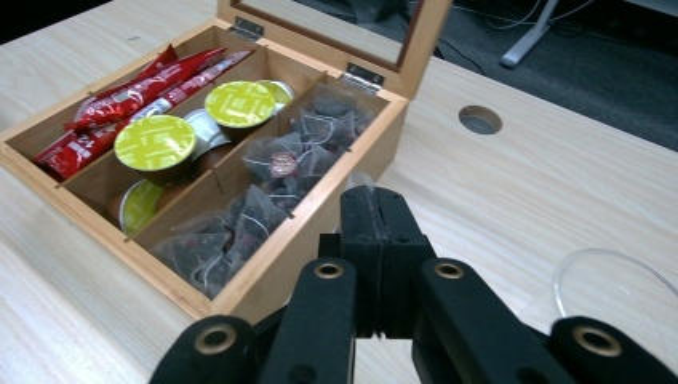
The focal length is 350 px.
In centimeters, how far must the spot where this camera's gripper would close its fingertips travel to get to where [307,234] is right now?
12.5

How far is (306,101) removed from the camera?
30.3cm

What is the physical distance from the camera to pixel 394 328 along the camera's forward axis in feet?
0.27

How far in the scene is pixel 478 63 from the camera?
1643 millimetres

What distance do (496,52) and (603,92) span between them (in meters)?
0.50

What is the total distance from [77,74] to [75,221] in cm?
30.5

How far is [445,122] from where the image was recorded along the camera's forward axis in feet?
1.29

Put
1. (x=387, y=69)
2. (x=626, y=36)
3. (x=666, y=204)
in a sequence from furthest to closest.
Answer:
1. (x=626, y=36)
2. (x=666, y=204)
3. (x=387, y=69)

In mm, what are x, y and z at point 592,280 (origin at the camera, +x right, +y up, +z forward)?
(211, -73, 285)

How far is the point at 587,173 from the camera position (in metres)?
0.36

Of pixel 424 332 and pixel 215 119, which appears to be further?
pixel 215 119

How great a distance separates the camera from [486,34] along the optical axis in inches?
71.00

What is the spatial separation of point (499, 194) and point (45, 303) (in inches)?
15.32

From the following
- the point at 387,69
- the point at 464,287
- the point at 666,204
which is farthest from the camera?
the point at 666,204

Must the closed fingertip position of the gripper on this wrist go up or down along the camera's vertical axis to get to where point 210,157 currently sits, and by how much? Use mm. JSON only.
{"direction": "up", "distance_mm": 36}

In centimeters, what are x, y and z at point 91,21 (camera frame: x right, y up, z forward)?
(-34.7, 24.3, 48.7)

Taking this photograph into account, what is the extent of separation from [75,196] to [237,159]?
112mm

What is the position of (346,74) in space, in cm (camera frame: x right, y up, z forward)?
(0.8, 10.8, 31.5)

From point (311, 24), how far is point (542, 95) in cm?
140.5

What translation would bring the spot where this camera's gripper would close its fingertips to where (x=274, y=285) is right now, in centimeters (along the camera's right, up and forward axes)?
(-5.0, -5.2, 11.3)

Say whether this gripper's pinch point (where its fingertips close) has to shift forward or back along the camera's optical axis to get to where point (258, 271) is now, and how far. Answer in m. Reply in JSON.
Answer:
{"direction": "forward", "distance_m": 0.086}

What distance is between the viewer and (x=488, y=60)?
166.4cm

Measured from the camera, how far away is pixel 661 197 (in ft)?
1.12

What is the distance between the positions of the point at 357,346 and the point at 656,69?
2.21 meters

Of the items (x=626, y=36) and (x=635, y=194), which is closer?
(x=635, y=194)

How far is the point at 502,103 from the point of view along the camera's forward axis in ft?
1.37
